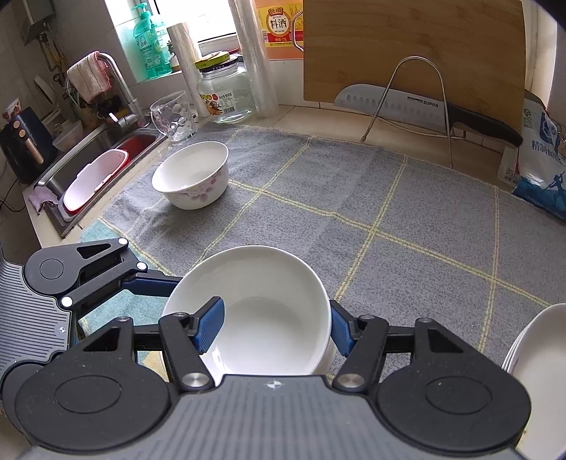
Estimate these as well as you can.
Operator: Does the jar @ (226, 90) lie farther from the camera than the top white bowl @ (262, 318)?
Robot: Yes.
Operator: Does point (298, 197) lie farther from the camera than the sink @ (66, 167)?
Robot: No.
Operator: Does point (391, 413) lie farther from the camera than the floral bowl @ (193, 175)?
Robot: No.
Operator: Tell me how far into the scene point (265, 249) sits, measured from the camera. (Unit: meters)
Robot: About 0.158 m.
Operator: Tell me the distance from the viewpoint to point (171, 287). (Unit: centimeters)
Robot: About 16.1 cm from the camera.
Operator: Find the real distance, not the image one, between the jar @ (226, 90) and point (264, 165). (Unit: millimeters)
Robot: I get 208 mm.
